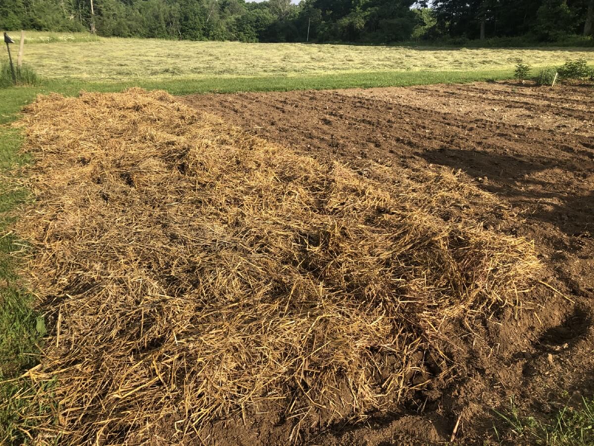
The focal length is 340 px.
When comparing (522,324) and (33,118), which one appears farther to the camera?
(33,118)

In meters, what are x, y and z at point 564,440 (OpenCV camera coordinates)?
(1.48, 1.20, 1.88)

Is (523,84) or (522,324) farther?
(523,84)

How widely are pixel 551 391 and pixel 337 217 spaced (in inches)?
98.6

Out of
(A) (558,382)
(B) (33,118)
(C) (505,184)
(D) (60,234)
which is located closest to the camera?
(A) (558,382)

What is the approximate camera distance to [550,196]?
197 inches

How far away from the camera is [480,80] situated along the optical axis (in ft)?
53.0

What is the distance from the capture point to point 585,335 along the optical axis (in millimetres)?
2719

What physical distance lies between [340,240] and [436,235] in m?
1.01

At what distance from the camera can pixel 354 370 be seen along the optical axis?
2361mm

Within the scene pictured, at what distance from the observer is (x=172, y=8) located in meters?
69.3

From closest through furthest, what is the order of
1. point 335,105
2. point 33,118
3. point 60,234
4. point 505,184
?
point 60,234, point 505,184, point 33,118, point 335,105

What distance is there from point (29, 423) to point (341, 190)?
3.88 meters

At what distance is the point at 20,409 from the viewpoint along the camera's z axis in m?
2.09

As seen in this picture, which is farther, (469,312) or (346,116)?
(346,116)

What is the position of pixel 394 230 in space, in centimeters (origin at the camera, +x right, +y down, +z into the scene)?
(109, 9, 379)

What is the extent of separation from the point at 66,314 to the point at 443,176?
5224 millimetres

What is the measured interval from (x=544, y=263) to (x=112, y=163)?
20.0 ft

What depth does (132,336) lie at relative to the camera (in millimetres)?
2537

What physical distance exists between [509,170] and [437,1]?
196 feet

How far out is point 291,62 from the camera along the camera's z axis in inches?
1062

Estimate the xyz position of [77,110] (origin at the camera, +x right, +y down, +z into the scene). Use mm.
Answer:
(-5640, -2893, 8742)

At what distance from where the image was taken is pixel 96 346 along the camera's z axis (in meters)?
2.47
